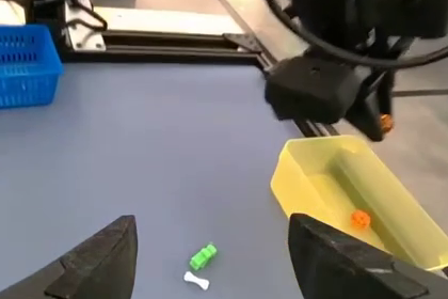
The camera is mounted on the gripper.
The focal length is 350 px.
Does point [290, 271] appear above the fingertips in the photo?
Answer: no
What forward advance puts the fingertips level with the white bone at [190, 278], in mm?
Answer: approx. 188 mm
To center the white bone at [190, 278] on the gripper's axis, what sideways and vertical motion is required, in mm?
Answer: right by 2 mm / down by 157 mm
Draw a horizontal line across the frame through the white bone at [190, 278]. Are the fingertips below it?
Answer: no
